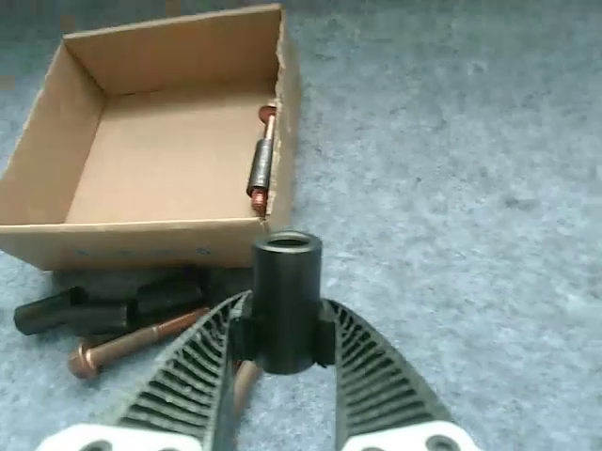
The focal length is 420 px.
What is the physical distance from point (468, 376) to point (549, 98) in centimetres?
17.0

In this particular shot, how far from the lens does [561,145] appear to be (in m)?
0.234

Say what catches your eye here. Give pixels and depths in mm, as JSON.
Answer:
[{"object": "black sleeve", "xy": [285, 272], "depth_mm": 102}]

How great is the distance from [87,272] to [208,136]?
4.48 inches

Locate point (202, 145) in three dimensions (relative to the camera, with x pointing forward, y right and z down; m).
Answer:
(0.285, -0.073, -0.054)

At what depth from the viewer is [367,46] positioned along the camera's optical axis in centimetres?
29.8

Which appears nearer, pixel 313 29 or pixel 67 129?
pixel 67 129

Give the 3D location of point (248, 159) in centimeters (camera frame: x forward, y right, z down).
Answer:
(27.3, -4.1, -4.3)

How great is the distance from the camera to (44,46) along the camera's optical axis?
0.376 metres

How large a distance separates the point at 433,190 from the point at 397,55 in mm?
110

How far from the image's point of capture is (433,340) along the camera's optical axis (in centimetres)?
19.9

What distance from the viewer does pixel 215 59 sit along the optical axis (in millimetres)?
293

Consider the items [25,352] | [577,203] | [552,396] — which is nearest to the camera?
[552,396]

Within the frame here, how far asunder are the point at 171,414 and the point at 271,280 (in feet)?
0.121

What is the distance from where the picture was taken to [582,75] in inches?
9.98

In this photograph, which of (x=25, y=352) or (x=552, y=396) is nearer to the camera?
(x=552, y=396)

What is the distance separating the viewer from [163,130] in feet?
0.975

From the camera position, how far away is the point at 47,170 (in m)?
0.263
